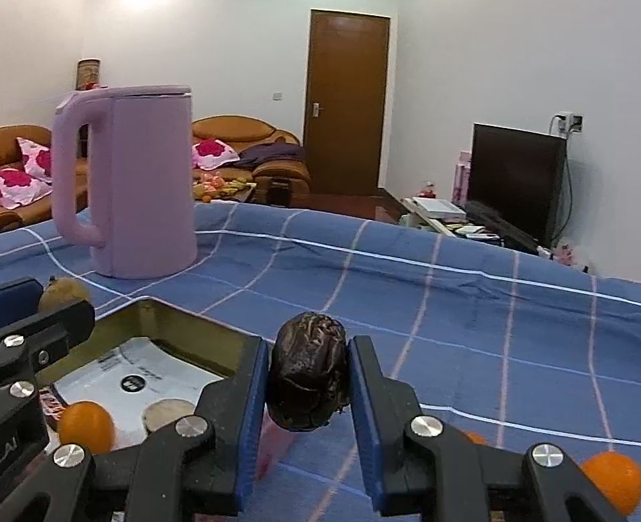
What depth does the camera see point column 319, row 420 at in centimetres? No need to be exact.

around 11 cm

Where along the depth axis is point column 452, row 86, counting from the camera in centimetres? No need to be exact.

around 266 cm

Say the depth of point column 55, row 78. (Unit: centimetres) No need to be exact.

around 321 cm

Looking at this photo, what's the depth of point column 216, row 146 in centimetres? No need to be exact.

around 343 cm

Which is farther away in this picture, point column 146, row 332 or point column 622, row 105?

point column 622, row 105

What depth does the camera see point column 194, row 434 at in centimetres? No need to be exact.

around 7 cm

